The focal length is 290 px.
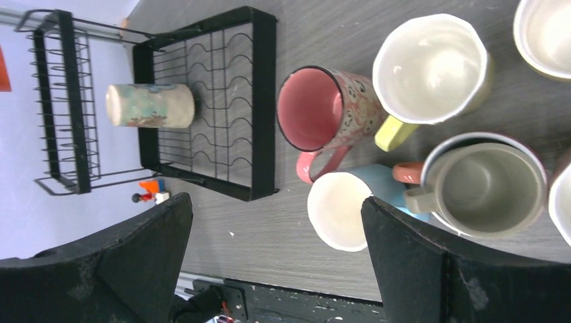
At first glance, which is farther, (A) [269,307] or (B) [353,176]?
(A) [269,307]

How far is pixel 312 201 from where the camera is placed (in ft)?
1.044

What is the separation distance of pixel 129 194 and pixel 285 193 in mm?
587

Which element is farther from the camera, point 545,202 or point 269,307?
point 269,307

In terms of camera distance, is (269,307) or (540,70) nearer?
(540,70)

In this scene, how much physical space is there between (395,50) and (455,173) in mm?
113

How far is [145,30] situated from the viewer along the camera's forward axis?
29.28 inches

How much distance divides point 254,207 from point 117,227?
0.460m

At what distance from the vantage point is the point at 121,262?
8.3 cm

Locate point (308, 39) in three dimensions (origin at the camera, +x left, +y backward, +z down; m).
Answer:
(-0.039, -0.422, -0.183)

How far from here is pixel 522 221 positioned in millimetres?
195

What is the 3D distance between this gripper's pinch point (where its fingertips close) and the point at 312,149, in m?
0.158

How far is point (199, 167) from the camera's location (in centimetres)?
62.0

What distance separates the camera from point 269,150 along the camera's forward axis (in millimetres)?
451

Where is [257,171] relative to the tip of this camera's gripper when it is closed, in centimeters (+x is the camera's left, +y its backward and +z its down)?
(3.4, -28.8, -0.8)

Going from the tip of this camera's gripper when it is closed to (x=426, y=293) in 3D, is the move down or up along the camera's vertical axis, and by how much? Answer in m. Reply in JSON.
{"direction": "down", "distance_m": 0.019}

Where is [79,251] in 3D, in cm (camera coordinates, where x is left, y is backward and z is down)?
(5.2, -7.4, 2.2)

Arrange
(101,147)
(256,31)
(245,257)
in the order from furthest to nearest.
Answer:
(101,147)
(245,257)
(256,31)

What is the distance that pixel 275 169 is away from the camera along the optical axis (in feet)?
1.645

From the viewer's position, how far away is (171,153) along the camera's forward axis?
695mm

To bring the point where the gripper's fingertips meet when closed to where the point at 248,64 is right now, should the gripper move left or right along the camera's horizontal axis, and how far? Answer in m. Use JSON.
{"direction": "left", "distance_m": 0.053}

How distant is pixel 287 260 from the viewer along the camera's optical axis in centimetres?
51.2

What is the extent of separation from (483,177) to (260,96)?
0.963 ft

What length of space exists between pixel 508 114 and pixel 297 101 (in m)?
0.209

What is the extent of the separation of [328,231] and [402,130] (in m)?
0.128

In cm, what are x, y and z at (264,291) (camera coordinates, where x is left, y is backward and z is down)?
(3.4, -56.5, 24.7)

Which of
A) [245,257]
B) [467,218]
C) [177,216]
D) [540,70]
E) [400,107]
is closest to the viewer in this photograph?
[177,216]
